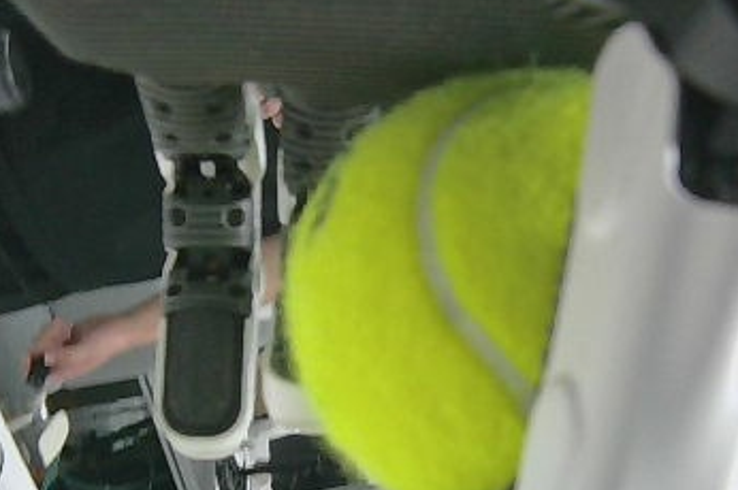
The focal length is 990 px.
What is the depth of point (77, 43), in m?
0.09
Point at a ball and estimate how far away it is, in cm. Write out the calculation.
Position in the image: (427, 250)
Endpoints: (384, 488), (458, 79)
Apparent size = sqrt((458 - 384)^2 + (488 - 79)^2) = 416 px
Physical size: about 4.2 cm
Distance = focal length * physical size / apparent size = 990 * 4.2 / 416 = 10.0 cm
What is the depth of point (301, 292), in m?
0.10
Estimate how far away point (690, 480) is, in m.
0.08
